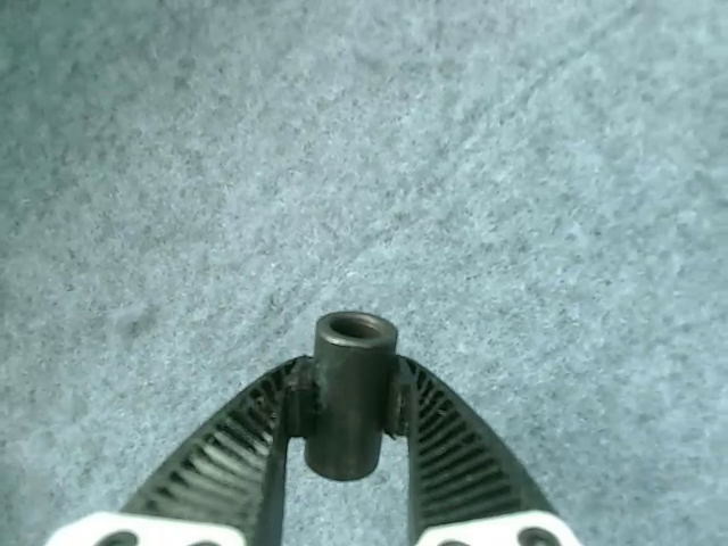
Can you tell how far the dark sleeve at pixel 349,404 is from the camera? 4.2 in
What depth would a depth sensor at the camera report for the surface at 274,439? 3.6 in
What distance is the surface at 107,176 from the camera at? 8.0 in
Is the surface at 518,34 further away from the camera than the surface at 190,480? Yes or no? Yes
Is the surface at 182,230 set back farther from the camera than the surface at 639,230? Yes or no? Yes
